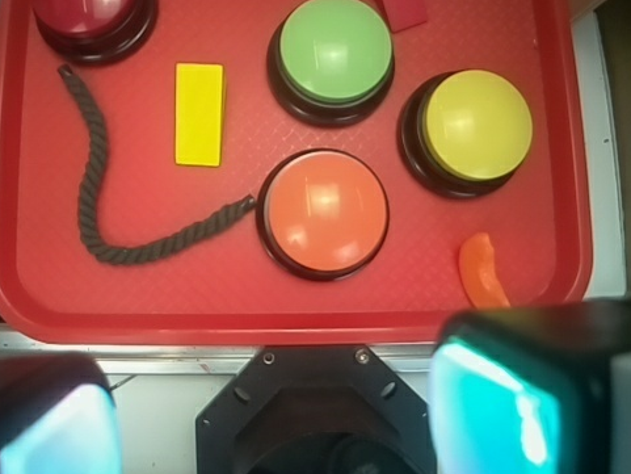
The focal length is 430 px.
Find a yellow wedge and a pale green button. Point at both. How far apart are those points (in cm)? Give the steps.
Yellow wedge: at (200, 112), depth ≈ 28.3 cm
Pale green button: at (332, 50), depth ≈ 27.0 cm
Difference across the image ≈ 9.3 cm
Depth difference = 28.3 - 27.0 = 1.3 cm
Distance = √(difference across the image² + depth difference²) = √(9.3² + 1.3²) = 9.4 cm
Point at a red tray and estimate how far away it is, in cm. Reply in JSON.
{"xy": [273, 303], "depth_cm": 28.9}
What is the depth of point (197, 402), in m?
0.284
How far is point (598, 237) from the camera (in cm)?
30.1
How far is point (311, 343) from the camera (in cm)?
27.6
